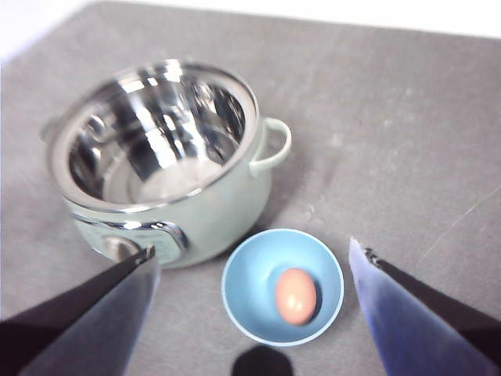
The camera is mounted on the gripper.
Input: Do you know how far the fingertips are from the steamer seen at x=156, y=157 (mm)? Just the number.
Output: 384
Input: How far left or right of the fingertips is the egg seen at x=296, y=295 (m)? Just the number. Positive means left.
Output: -0.04
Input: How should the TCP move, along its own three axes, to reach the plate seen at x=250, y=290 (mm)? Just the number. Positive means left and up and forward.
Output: [6, -173, 204]
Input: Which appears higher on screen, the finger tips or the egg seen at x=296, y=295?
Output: the finger tips
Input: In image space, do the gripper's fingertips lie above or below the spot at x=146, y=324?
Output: above
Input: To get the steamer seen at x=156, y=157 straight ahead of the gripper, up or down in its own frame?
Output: down
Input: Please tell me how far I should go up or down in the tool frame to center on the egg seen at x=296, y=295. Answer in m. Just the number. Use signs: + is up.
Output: -0.16
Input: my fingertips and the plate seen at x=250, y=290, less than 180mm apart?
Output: no
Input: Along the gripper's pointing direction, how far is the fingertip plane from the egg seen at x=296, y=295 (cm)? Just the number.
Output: 18
